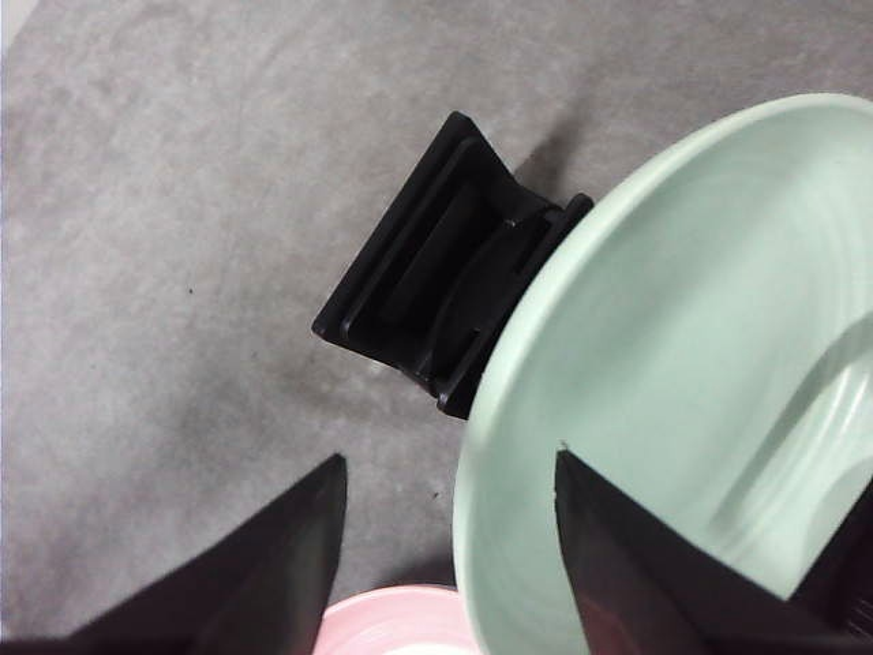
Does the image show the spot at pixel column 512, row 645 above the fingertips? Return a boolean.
False.
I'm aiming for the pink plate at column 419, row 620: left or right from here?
Left, judging by the image.
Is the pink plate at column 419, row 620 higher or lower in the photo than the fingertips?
The pink plate at column 419, row 620 is lower in the photo.
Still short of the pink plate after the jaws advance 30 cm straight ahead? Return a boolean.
false
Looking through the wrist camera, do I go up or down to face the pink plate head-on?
Head down to aim at the pink plate.
